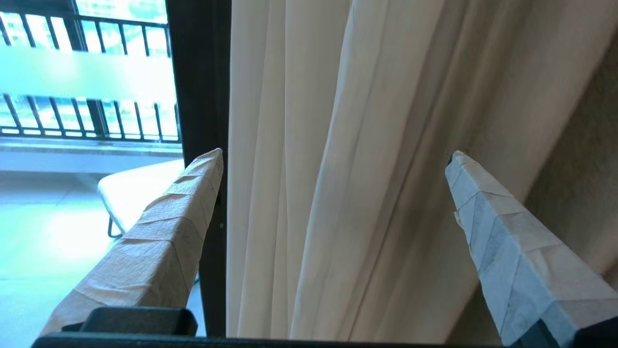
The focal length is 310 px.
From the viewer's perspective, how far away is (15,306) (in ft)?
4.455

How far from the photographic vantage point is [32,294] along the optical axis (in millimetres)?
1411

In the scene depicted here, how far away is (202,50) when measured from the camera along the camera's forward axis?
49.1 cm

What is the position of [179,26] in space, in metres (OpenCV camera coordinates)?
(-0.205, -0.232, 0.473)

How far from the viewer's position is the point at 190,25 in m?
0.473

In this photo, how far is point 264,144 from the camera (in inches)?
14.78

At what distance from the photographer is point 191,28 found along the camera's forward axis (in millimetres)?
474

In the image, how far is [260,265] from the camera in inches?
18.26

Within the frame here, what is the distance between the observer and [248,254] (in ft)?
1.500

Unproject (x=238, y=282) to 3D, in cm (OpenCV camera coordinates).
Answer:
(-12.2, 16.9, 50.8)

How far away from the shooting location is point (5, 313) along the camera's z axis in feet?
4.363
